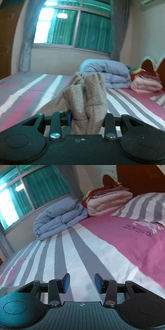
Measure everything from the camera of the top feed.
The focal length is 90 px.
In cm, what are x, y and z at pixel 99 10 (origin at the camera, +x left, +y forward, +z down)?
(-33.7, 150.9, -147.2)

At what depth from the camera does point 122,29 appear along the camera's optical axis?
1.525 meters

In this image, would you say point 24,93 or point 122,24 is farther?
point 122,24

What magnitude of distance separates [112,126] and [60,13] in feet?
6.345

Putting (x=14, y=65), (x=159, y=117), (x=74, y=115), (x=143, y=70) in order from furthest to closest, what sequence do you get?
(x=14, y=65) > (x=143, y=70) > (x=159, y=117) > (x=74, y=115)

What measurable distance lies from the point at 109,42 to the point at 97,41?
9.87 inches

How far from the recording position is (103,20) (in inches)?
62.13

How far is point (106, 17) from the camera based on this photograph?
5.075ft

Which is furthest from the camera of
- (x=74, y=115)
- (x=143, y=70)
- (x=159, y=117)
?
(x=143, y=70)

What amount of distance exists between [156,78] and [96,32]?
4.328 ft

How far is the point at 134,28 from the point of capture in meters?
1.562

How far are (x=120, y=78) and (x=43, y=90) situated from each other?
696 millimetres

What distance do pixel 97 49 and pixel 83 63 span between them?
845 mm

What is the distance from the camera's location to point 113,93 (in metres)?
0.708

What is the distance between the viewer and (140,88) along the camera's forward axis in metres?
0.870

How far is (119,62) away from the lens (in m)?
0.899

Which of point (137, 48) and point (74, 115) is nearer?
point (74, 115)

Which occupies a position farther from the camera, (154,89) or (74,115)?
(154,89)

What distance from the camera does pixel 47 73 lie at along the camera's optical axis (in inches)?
60.63

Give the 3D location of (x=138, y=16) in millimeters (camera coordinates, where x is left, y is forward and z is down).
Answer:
(-1154, 1347, -1402)

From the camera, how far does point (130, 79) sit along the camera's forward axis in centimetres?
90.3

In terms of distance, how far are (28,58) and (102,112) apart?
1.562 meters

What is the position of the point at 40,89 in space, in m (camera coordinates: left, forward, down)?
(0.284, 0.589, 0.047)
